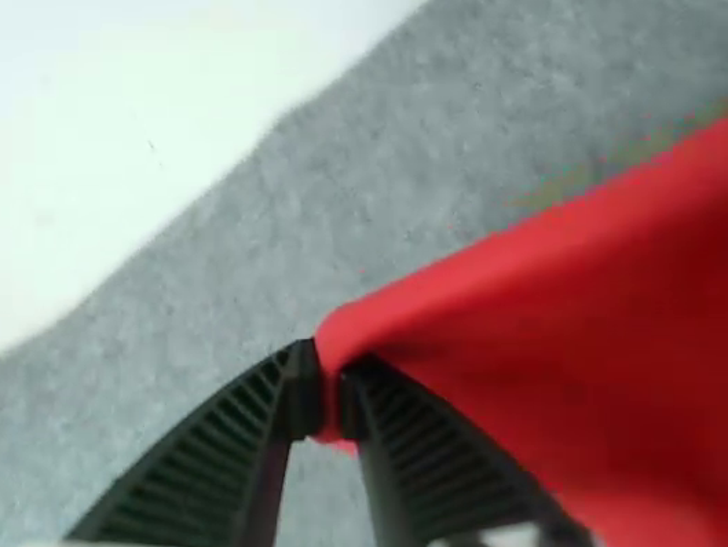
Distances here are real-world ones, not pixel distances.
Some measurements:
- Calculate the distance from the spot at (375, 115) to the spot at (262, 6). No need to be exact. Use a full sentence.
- Between the spot at (375, 115) and the spot at (262, 6), the distance is 3 inches.
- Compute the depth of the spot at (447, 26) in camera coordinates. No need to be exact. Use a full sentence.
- The camera is separated from the spot at (447, 26) by 13 inches.
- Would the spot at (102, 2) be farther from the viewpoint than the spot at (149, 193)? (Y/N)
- N.
